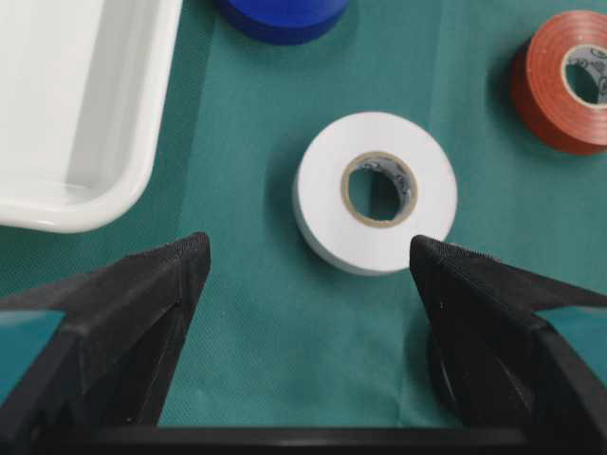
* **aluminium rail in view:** No
* **which farther point (386, 107) or point (54, 288):** point (386, 107)
* **3D distance between point (564, 67) and the white roll at (376, 190) (mm):** 130
